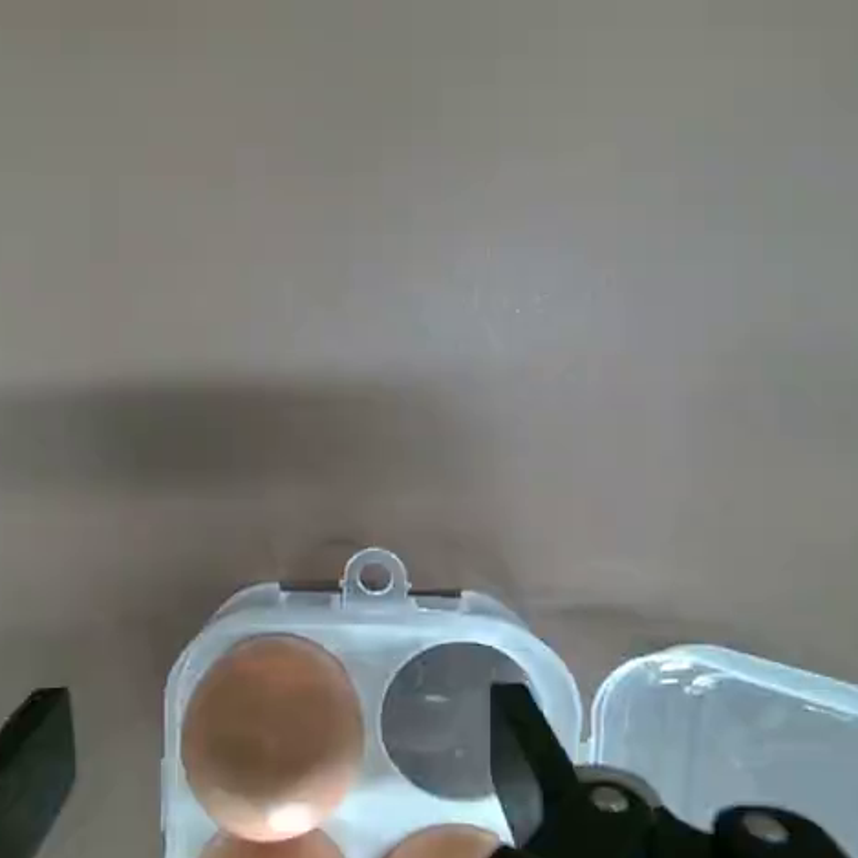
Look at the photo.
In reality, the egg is 0.042 metres wide.
